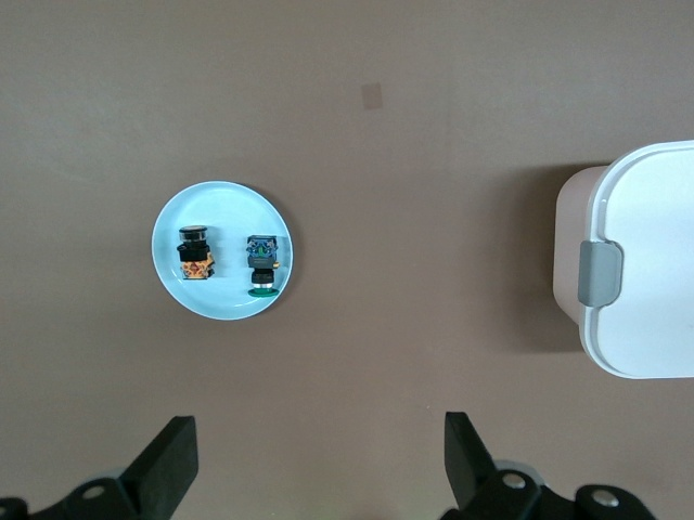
the light blue plate at 221,207 forward distance from tips along the approach axis ... 39.7 centimetres.
TCP line-up move for the white box at 651,261 ... 29.3 centimetres to the right; 4.5 centimetres up.
end effector to the orange switch at 194,259 axial ... 37.7 centimetres.
the blue-and-green component at 261,262 separation from fingertips ... 39.3 centimetres.
side shift to align with the light blue plate at 221,207 ... 15.9 centimetres to the left.
